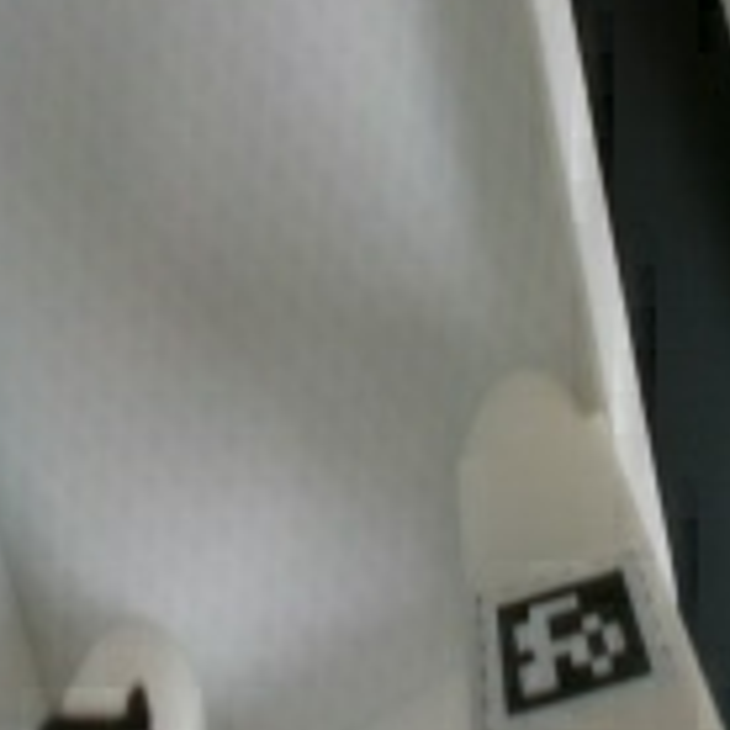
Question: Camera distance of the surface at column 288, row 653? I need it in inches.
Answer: 8.3 in.

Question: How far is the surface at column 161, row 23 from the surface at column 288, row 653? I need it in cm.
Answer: Close to 8.9 cm.

